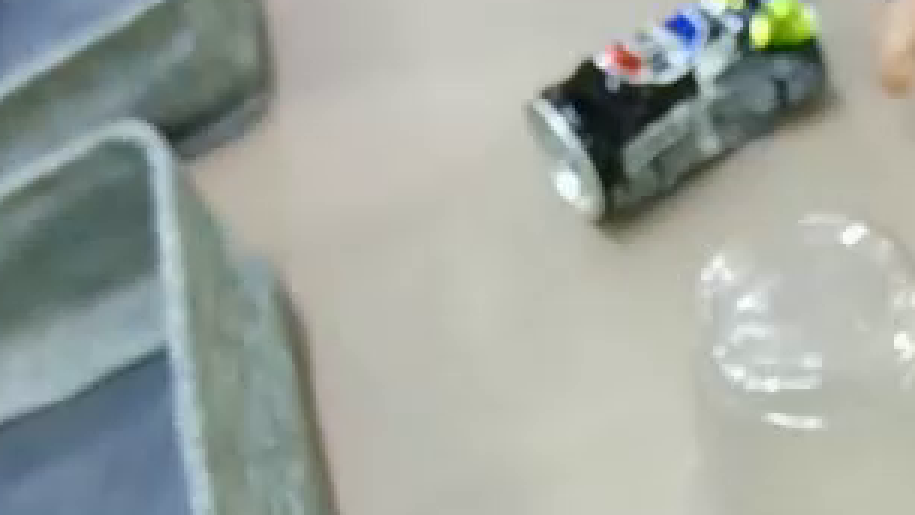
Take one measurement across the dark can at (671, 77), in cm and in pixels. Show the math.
Physical size ≈ 5.3 cm
Edges: (646, 32), (715, 156)
Apparent size = √((715 - 646)² + (156 - 32)²) = 142 px
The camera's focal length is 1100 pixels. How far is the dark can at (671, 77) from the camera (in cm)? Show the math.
Depth = focal length × physical size / apparent size = 1100 × 5.3 / 142 = 41.1 cm
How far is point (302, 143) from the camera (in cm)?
46.8
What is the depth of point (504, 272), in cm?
40.9
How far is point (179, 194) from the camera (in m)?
0.348
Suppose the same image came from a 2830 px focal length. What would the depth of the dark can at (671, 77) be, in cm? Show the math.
Depth = focal length × physical size / apparent size = 2830 × 5.3 / 142 = 105.6 cm
